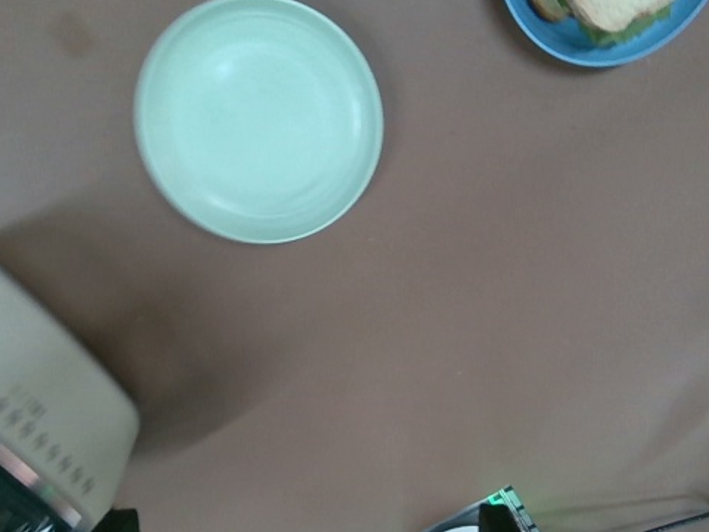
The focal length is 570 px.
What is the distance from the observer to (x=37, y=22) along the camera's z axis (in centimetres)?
45.6

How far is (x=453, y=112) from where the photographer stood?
51.7 cm

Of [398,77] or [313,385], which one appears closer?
[398,77]

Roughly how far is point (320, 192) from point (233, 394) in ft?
0.77

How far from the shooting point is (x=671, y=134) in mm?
548

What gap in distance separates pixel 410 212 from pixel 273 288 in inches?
5.91

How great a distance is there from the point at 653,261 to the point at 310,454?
42.1 centimetres

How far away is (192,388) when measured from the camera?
1.913 feet

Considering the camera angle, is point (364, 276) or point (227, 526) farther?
point (227, 526)

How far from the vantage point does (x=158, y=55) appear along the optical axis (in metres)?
0.45

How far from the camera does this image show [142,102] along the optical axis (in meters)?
0.46

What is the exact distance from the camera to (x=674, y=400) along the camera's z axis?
66.1 centimetres

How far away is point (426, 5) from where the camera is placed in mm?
486

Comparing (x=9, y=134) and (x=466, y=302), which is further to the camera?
(x=466, y=302)

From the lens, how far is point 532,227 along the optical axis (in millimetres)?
565

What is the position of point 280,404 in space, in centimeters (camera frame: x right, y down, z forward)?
(-7.9, 14.8, 60.2)

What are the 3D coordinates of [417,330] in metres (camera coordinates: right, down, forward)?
(0.065, 0.068, 0.590)

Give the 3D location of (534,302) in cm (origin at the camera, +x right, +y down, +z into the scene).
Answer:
(18.7, 3.9, 59.4)

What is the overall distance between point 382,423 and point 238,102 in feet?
1.20

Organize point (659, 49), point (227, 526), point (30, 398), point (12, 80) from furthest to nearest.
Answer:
1. point (227, 526)
2. point (659, 49)
3. point (12, 80)
4. point (30, 398)

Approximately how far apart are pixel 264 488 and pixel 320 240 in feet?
0.99

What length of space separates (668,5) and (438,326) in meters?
0.34

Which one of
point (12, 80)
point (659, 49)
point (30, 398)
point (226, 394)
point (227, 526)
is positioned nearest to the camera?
point (30, 398)
